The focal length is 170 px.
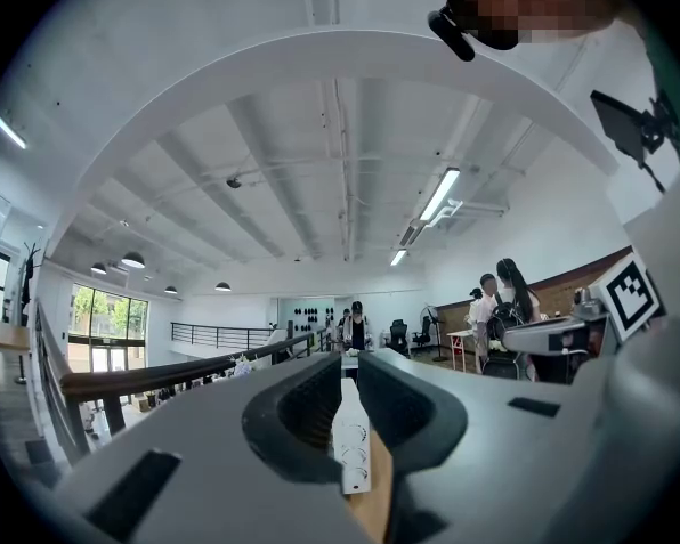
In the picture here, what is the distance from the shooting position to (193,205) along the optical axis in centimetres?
328.0

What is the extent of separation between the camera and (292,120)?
5.877 feet

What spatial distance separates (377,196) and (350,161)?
112.1 centimetres

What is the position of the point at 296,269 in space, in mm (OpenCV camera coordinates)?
(-1528, -75, 5893)

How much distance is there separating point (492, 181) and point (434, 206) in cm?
130.6

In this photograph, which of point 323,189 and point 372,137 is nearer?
point 372,137

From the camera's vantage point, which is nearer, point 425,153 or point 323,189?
point 425,153

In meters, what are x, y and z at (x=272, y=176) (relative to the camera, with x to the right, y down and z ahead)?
(-1.196, -1.664, 2.664)

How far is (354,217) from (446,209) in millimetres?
1894

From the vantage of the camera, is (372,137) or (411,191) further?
(411,191)

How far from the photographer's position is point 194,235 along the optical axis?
4.041 m

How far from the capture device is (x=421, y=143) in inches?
78.25

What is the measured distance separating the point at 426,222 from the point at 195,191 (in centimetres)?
477.9

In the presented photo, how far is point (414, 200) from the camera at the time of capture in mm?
3209

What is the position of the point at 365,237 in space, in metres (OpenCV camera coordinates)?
(0.747, -1.003, 4.924)

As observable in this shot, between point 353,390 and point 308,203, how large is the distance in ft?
12.076

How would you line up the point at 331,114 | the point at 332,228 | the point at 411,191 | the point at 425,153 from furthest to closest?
1. the point at 332,228
2. the point at 411,191
3. the point at 425,153
4. the point at 331,114

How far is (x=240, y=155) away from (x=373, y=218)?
304.9 centimetres

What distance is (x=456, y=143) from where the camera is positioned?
5.689 feet

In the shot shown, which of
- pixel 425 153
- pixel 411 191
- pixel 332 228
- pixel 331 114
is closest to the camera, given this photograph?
pixel 331 114

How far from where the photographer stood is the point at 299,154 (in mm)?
2362

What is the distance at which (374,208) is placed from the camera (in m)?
3.562

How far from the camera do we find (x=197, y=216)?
3.675 m
